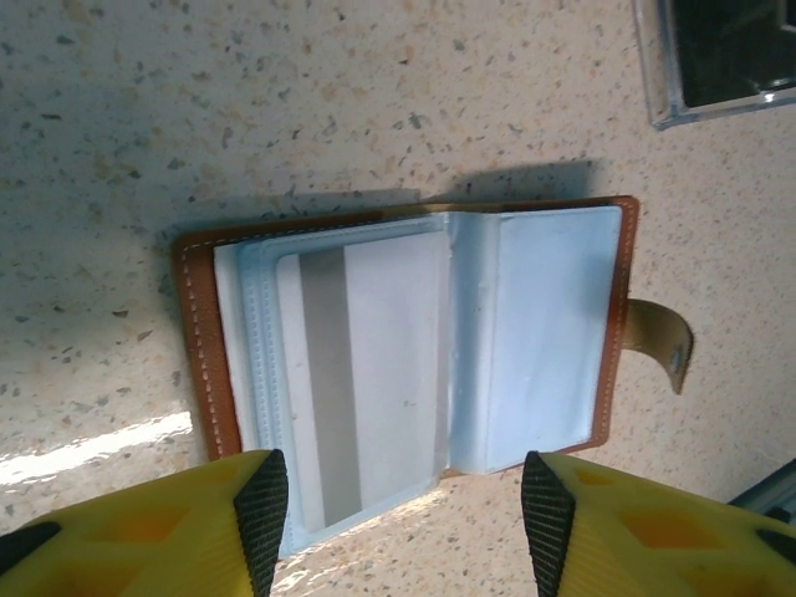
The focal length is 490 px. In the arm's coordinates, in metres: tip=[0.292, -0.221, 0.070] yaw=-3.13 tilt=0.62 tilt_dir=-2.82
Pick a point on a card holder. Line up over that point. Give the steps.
Card holder: pixel (535, 336)
Spot straight below the gripper: (308, 382)
Gap right in the picture ≈ 0.082 m
Gap up in the picture ≈ -0.003 m
Picture right, in the arm's axes = (cos(yaw), sin(yaw)) = (cos(-3.13), sin(-3.13)) = (-1.000, -0.012)
Picture up, in the arm's axes = (-sin(yaw), cos(yaw)) = (0.012, -1.000)
Move = gap right × picture right + gap up × picture up = 0.082 × (-1.000, -0.012) + (-0.003) × (0.012, -1.000) = (-0.082, 0.002) m
Target = tip + move = (0.292, -0.221) + (-0.082, 0.002) = (0.210, -0.219) m
Length of the move = √((-0.082)² + 0.002²) = 0.082 m
Lined up already (within 0.02 m)? 0.082 ≥ 0.02, so no
